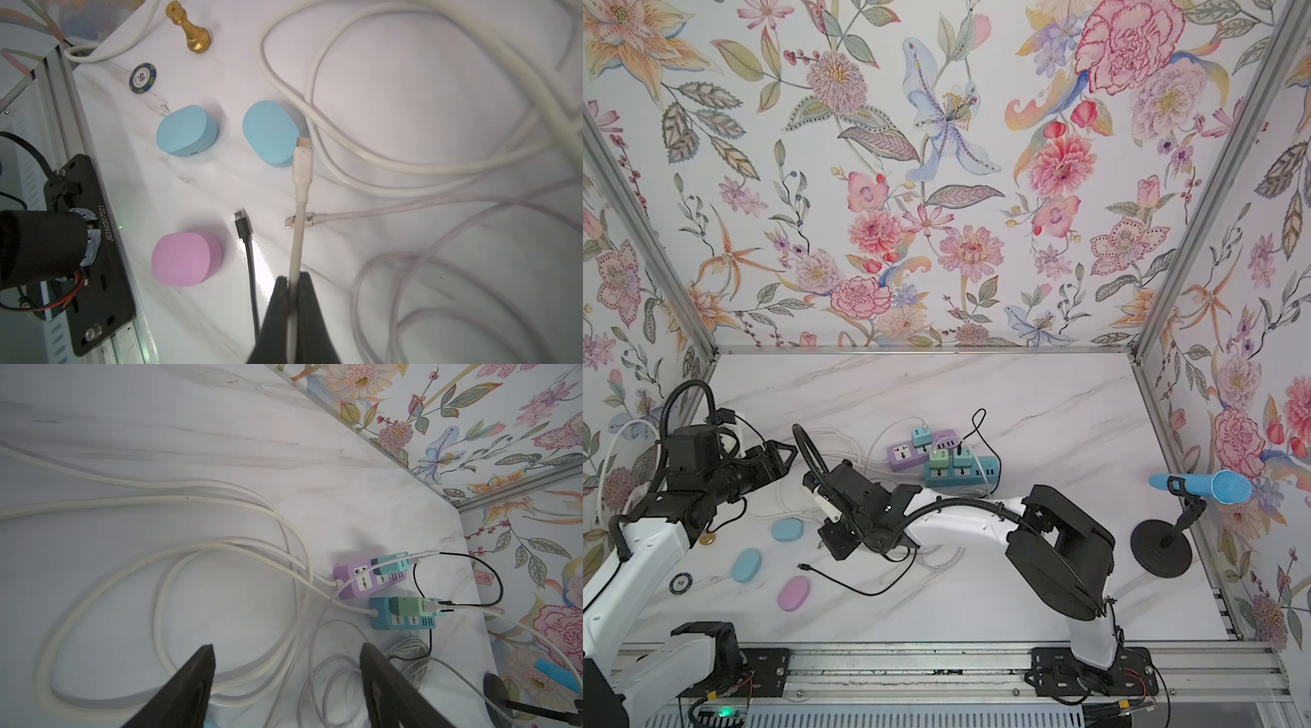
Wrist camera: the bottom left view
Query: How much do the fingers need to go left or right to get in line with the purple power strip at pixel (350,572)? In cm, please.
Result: Right 9.3 cm
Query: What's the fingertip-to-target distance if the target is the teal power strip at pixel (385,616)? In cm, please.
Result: 28.5 cm
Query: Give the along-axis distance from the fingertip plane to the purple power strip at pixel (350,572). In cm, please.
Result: 19.1 cm
